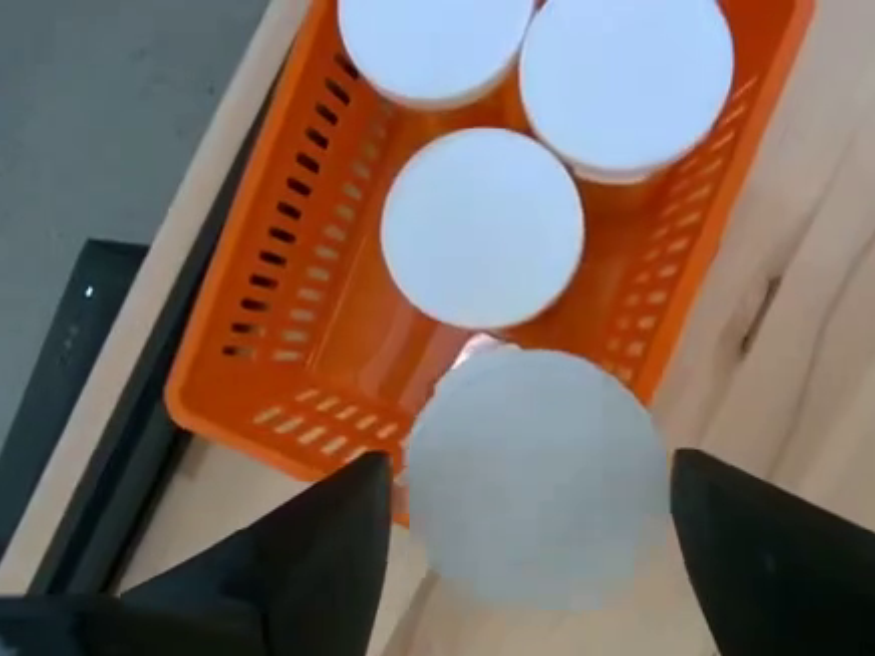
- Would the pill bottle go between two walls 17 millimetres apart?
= Nope
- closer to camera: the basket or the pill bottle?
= pill bottle
